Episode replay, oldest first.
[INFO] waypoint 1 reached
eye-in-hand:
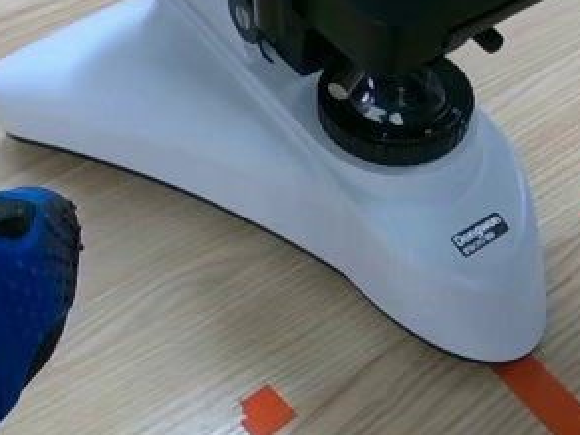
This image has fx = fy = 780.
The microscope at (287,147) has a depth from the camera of 33.5 centimetres.
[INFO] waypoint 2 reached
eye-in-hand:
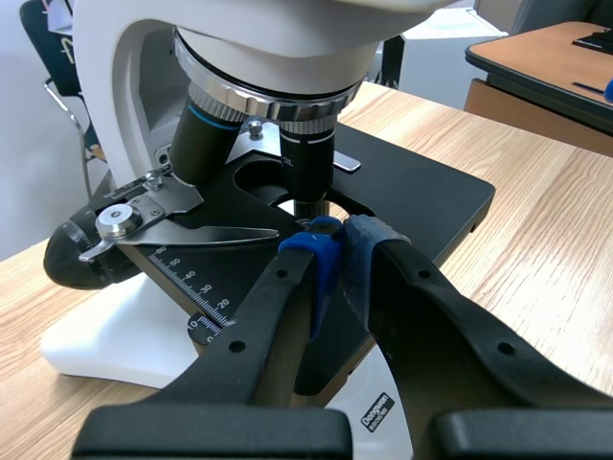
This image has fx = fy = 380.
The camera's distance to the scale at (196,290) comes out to 13.7 centimetres.
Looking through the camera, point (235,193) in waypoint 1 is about 36.0 centimetres away.
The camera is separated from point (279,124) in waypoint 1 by 33.8 centimetres.
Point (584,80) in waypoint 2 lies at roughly 75.6 centimetres from the camera.
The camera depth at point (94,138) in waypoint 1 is 38.5 centimetres.
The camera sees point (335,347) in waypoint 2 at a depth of 12.7 centimetres.
